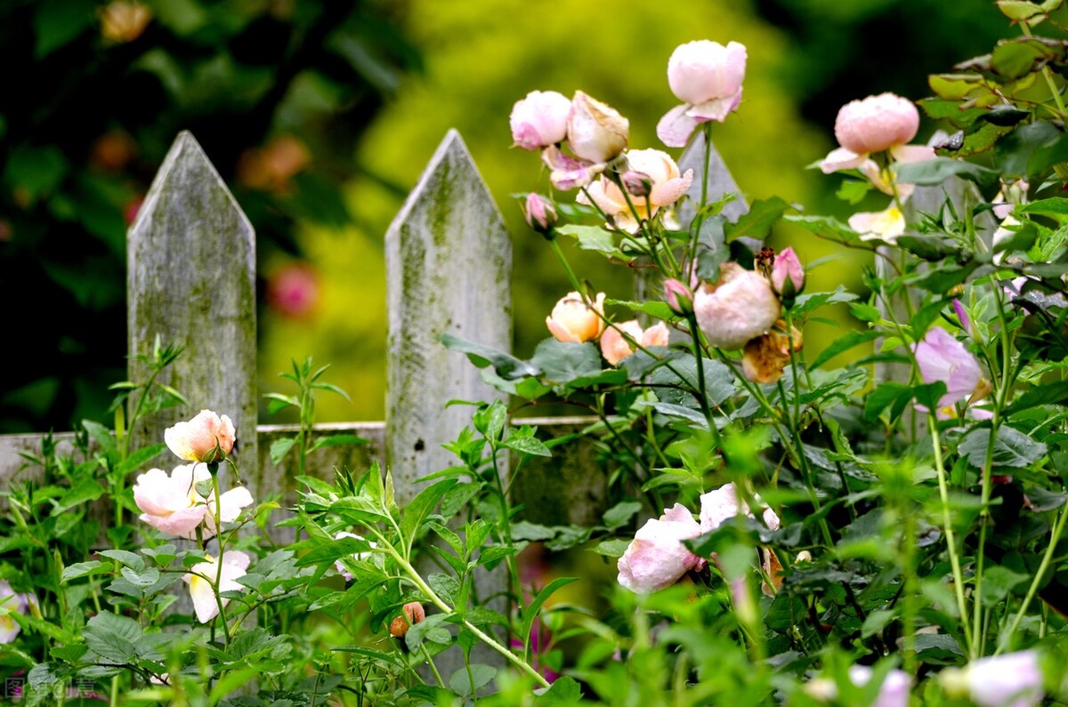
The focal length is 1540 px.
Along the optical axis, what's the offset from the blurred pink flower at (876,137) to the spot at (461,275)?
The distance from the camera to the spot at (461,275) exceeds that to the blurred pink flower at (876,137) by 53.5 cm.
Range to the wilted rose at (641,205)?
The wilted rose at (641,205) is at a depth of 94.4 cm.
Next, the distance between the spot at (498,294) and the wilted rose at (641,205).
The spot at (498,294) and the wilted rose at (641,205) are 49.6 cm apart.
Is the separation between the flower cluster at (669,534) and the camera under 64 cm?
no
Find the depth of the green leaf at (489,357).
The estimated depth of the green leaf at (489,357) from the camera is 95.6 cm.
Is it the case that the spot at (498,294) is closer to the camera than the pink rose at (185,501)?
no
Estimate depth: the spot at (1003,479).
The spot at (1003,479) has a depth from the camera of 85.3 cm.
